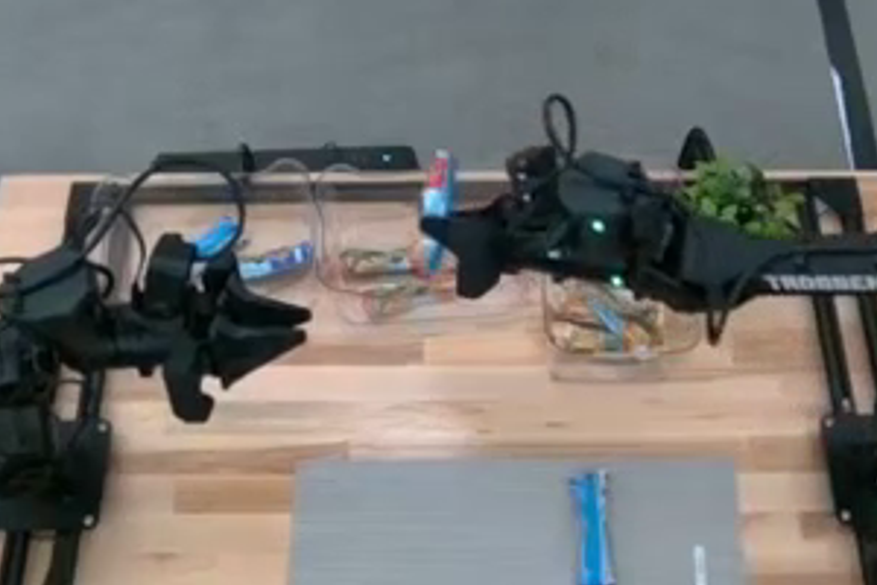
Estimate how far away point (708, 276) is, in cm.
75.4
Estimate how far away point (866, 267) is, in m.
0.696
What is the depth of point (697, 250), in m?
0.771
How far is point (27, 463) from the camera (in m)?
0.905
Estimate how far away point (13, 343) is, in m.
0.775
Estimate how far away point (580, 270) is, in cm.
81.3
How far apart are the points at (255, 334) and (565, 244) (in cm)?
27.5
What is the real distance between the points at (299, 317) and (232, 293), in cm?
6.1
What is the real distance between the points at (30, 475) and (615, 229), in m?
0.612
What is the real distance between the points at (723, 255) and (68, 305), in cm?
51.6
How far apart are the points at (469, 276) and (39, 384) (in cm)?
36.7
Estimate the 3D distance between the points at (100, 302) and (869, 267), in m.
0.597
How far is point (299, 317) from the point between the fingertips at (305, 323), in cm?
1.7
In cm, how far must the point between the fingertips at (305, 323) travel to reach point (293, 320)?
2.0
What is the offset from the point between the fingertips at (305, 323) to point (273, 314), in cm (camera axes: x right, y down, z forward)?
-3.0, -0.8, 1.5
